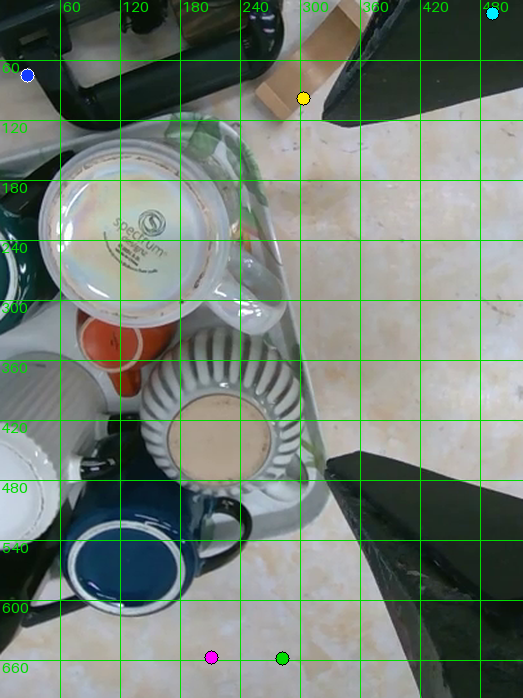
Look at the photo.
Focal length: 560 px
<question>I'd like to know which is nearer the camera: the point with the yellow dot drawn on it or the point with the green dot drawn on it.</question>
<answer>point with the yellow dot drawn on it</answer>
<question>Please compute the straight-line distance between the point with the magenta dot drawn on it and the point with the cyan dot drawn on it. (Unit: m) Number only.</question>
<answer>0.53</answer>
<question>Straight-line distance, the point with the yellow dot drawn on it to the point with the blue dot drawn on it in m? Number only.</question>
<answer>0.17</answer>
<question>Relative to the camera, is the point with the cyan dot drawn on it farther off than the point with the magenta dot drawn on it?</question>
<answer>no</answer>
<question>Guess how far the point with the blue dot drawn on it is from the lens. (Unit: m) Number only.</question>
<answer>0.33</answer>
